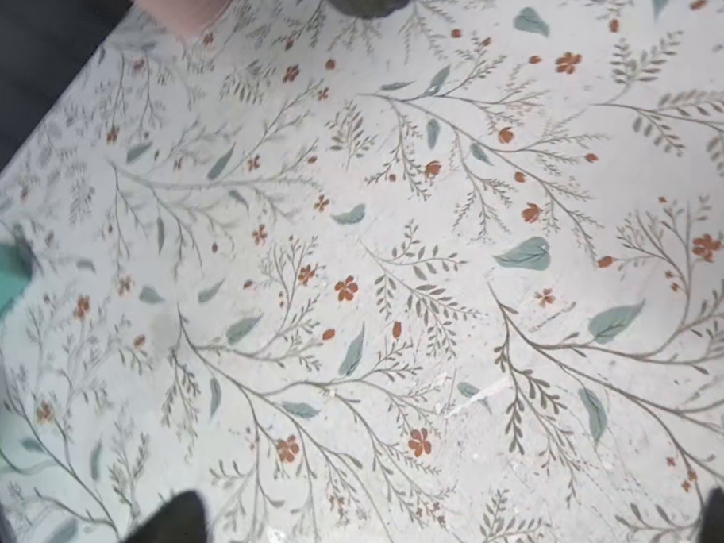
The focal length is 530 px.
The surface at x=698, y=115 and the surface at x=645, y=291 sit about 4 inches from each other.
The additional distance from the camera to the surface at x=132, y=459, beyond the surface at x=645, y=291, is 6 inches.
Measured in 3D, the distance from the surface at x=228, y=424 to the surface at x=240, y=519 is 2 inches.
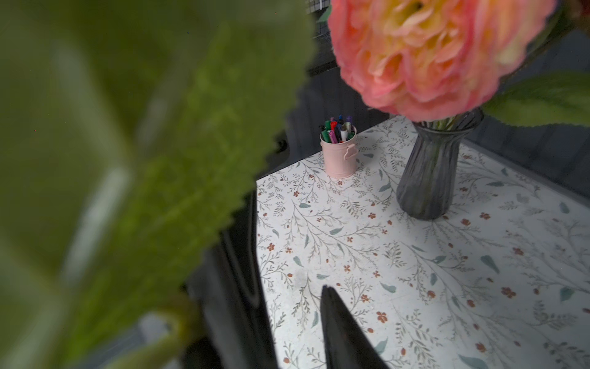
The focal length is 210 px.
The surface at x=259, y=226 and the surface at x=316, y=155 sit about 12 inches from each other.
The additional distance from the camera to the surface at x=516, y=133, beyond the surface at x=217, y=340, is 18 inches.
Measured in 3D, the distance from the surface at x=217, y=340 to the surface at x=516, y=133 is 29 inches.
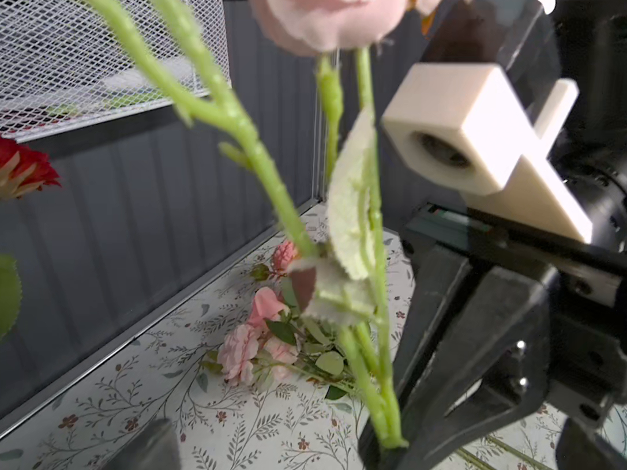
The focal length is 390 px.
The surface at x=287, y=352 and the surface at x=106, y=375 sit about 10 inches from each other.
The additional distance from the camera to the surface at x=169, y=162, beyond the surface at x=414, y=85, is 21 inches.
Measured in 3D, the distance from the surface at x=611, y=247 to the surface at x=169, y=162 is 24 inches.
